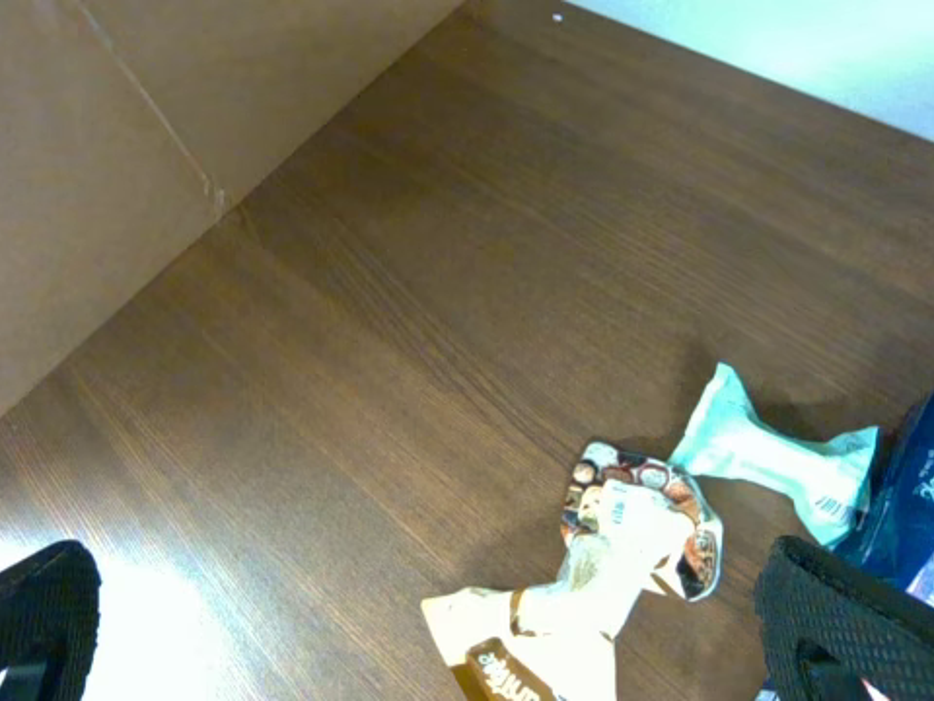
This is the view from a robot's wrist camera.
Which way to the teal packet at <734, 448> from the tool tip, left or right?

right

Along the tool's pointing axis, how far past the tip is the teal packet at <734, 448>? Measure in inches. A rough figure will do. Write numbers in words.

ten inches

